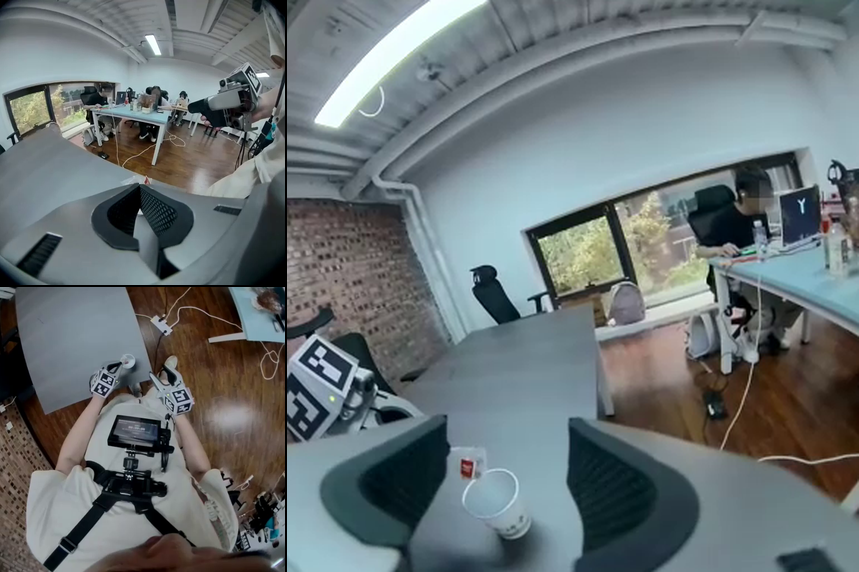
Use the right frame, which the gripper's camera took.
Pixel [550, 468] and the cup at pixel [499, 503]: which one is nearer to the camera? the cup at pixel [499, 503]
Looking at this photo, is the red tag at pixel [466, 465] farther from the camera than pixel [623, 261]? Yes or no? no
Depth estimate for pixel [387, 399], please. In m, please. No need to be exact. 0.18 meters
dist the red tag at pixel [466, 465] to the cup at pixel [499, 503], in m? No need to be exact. 0.10 meters
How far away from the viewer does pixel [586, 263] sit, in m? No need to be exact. 2.39 meters
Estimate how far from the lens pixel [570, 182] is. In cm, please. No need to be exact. 208 centimeters
